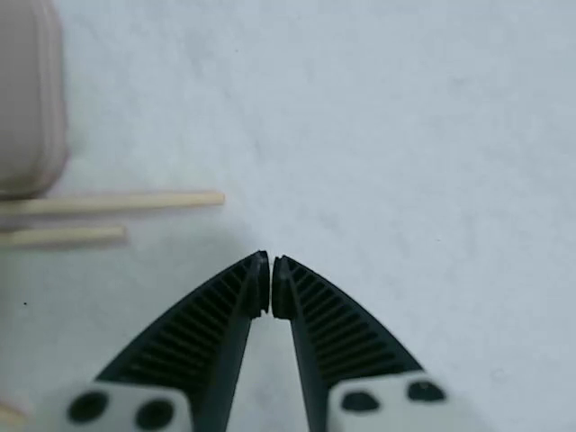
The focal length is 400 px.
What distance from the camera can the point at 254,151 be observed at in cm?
15.1

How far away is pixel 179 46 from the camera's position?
0.15 meters

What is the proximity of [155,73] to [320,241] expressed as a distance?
8.7 cm

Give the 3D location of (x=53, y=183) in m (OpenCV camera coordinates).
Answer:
(-0.091, -0.012, 0.151)

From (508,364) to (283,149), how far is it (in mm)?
122

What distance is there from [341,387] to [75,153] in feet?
0.42

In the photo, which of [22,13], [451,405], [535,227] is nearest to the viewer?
[451,405]

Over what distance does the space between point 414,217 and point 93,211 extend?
0.12 metres

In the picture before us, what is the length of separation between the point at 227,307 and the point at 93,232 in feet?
0.25

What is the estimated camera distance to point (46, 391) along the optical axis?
0.16 meters

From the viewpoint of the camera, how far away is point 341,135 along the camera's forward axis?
151mm

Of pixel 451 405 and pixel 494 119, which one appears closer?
pixel 451 405

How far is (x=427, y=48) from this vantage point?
5.84 inches

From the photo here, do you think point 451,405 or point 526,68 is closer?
point 451,405

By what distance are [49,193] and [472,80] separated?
16.1 cm

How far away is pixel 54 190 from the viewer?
0.497 feet

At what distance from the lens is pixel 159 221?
15.4 cm

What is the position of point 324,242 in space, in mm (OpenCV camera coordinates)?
(10, 10, 155)

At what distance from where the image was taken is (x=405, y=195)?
154 millimetres

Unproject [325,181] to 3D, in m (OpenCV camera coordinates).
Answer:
(0.010, -0.013, 0.153)

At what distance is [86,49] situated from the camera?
0.484ft

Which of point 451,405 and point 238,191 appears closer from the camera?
point 451,405

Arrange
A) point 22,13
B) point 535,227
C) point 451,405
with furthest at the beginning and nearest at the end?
point 535,227 > point 22,13 > point 451,405
